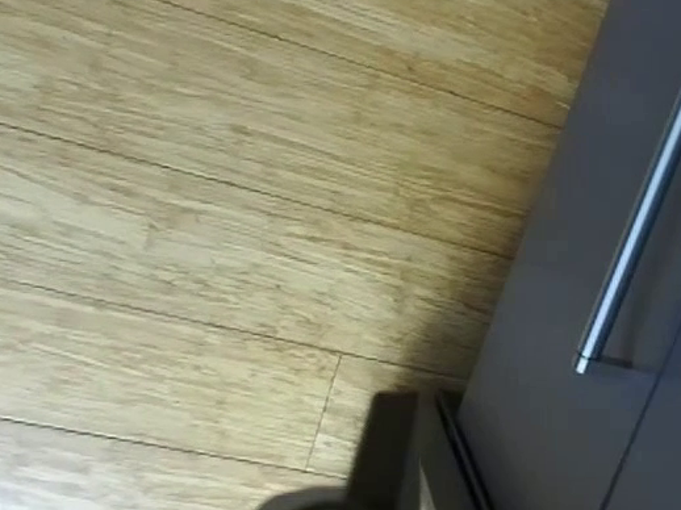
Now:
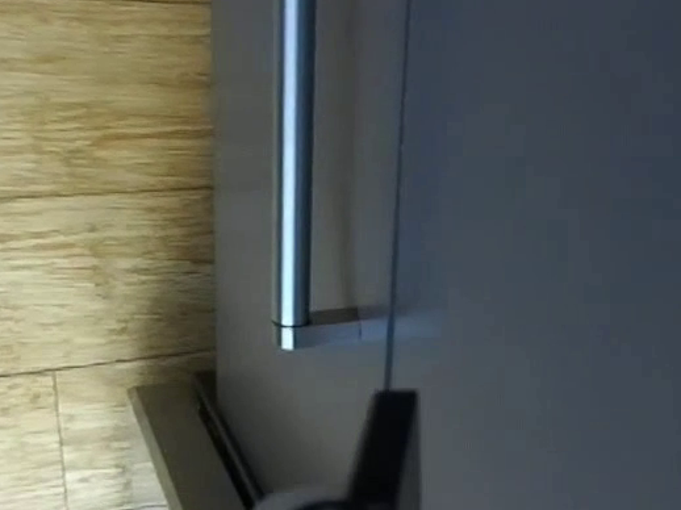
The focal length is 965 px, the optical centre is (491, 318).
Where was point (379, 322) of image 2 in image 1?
[648, 376]
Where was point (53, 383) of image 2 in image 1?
[337, 362]
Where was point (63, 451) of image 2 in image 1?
[323, 416]
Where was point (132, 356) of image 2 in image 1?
[397, 362]
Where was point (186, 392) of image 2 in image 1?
[431, 400]
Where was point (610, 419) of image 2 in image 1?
out of view
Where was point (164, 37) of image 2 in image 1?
[508, 139]
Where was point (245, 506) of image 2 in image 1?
[466, 493]
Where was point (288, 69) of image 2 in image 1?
[649, 195]
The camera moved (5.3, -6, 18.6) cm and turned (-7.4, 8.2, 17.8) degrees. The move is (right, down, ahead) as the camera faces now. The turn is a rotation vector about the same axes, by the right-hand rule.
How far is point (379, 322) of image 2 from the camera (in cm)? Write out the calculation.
Match in image 1: (648, 376)
Lens distortion: small
Corrected for the turn = (648, 376) rotated by (7.4, -8.2, -17.8) degrees = (502, 224)
Disparity in x = 502 − 379 = 123 px
Pixels from centre = 502 − 491 = 11 px
Depth = (focal length × move right − pixels from centre × move ahead) ÷ disparity = (965 × 5.3 − 11 × 18.6) ÷ 123 = (5114.5 − 204.6) ÷ 123 = 4909.9 ÷ 123 = 39.9 cm
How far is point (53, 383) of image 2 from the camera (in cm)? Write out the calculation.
Match in image 1: (337, 362)
Lens distortion: small
Corrected for the turn = (337, 362) rotated by (7.4, -8.2, -17.8) degrees = (196, 307)
Disparity in x = 196 − 53 = 143 px
Pixels from centre = 196 − 491 = -295 px
Depth = (focal length × move right − pixels from centre × move ahead) ÷ disparity = (965 × 5.3 − (-295) × 18.6) ÷ 143 = (5114.5 − (-5487)) ÷ 143 = 10601.5 ÷ 143 = 74.1 cm
